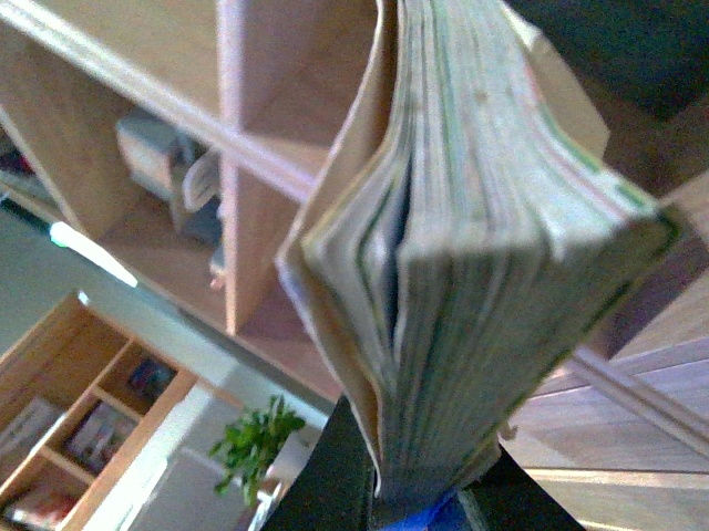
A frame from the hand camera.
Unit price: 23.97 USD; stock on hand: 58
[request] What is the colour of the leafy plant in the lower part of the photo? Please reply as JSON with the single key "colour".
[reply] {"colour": "green"}
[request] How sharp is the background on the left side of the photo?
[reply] The background on the left side appears blurry and lacks fine detail.
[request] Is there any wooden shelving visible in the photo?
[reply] Yes, there is.
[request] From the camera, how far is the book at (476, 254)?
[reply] 5.9 centimeters
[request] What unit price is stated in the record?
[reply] The stated unit price is 23.97 USD.
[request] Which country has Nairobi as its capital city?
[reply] Kenya
